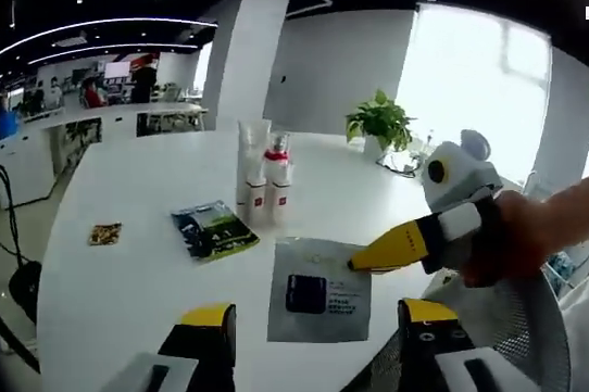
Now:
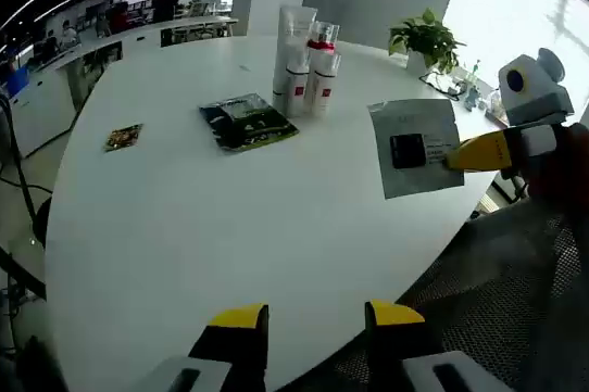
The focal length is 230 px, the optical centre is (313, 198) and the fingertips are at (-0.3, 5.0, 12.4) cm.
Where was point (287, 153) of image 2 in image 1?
[250, 263]
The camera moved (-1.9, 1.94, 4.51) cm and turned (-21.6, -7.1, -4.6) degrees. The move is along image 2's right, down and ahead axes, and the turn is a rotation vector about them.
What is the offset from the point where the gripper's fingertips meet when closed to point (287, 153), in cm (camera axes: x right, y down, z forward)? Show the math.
Same point in image 1: (250, 263)
Lens distortion: too large to triangulate
Depth ≈ 29.5 cm
Right of the camera = (x − centre x) × depth ÷ focal length = (287 − 313) × 29.5 ÷ 230 = -3.3 cm
Down from the camera = (y − centre y) × depth ÷ focal length = (153 − 198) × 29.5 ÷ 230 = -5.8 cm
From the fingertips = (right, down, depth) − fingertips = (-3.3, -5.8, 29.5) − (-0.3, 5.0, 12.4) = (-3.0, -10.8, 17.1) cm
Between the fingers? no
